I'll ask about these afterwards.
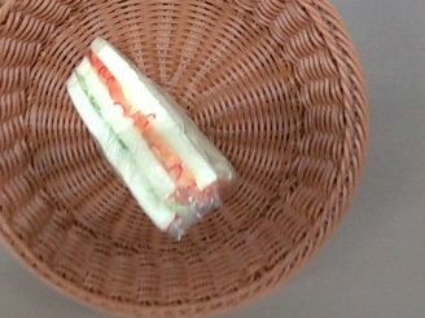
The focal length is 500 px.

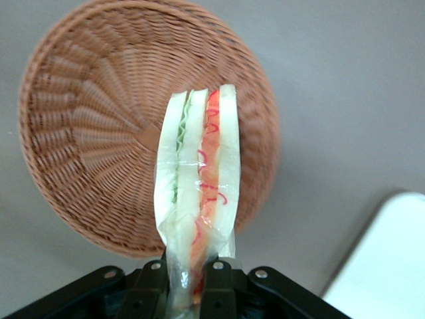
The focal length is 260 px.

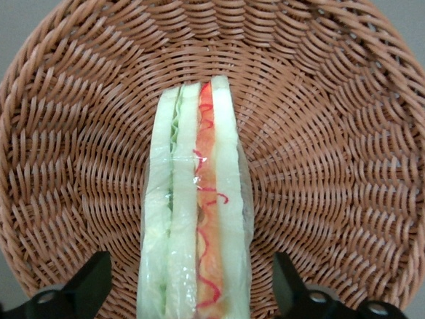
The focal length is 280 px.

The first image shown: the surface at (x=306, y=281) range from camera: 45 centimetres
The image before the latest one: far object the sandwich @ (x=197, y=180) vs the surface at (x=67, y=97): The surface at (x=67, y=97)
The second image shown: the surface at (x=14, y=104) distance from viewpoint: 34 centimetres
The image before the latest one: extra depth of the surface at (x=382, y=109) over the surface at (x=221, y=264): 18 centimetres
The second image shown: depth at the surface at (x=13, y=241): 40 centimetres
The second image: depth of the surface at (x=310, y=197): 33 centimetres
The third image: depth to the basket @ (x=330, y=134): 21 centimetres
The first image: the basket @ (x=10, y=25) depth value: 34 centimetres
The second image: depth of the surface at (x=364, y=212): 33 centimetres
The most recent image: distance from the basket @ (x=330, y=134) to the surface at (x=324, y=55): 6 centimetres
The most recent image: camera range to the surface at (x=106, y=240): 23 centimetres
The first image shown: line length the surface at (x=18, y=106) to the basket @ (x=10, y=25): 7 centimetres
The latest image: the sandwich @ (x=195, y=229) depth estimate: 13 centimetres
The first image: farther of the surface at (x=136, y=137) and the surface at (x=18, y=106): The surface at (x=18, y=106)
